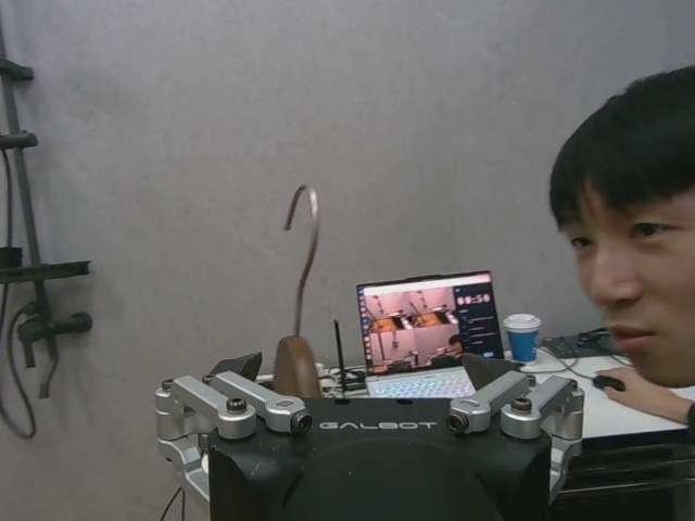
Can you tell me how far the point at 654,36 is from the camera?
118.8cm

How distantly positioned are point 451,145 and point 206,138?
2.313 ft

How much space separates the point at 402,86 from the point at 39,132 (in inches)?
41.71

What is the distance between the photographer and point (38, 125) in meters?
1.22

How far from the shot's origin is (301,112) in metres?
1.22

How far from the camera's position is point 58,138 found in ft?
4.03

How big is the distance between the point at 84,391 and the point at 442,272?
3.767 ft

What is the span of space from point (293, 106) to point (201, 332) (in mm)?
719

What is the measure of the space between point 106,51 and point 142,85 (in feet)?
0.45

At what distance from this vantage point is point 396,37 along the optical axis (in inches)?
47.05

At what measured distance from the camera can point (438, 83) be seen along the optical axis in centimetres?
120.6

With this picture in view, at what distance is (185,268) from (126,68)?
596 millimetres

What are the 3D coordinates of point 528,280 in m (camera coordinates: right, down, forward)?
(0.551, 0.051, 1.256)

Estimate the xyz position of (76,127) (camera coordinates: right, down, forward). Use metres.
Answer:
(-0.772, -0.395, 1.224)

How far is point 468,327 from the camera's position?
107.5cm

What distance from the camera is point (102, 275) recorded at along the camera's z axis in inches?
49.70

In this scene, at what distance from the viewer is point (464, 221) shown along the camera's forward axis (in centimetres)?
124.2

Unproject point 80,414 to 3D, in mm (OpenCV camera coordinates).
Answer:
(-807, 466, 1300)
